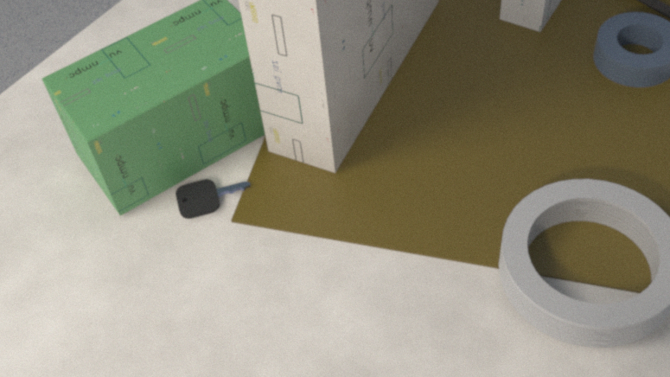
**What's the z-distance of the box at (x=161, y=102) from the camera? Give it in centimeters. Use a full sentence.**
The camera is separated from the box at (x=161, y=102) by 54.6 centimeters.

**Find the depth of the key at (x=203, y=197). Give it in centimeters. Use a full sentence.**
From the viewpoint of this photo, the key at (x=203, y=197) is 59.0 centimeters away.

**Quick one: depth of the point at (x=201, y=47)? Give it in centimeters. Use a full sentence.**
The point at (x=201, y=47) lies at roughly 57.4 centimeters from the camera.

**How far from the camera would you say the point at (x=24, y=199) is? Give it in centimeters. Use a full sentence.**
The distance from the camera to the point at (x=24, y=199) is 60.9 centimeters.

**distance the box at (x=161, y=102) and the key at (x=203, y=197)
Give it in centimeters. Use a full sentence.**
Measured in 3D, the distance from the box at (x=161, y=102) to the key at (x=203, y=197) is 7.7 centimeters.

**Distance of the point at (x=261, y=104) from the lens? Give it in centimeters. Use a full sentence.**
The point at (x=261, y=104) has a depth from the camera of 57.7 centimeters.

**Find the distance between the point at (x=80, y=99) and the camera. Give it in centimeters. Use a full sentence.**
From the lens, the point at (x=80, y=99) is about 55.3 centimeters away.

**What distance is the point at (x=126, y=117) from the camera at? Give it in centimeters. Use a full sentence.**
The z-distance from the camera to the point at (x=126, y=117) is 54.0 centimeters.

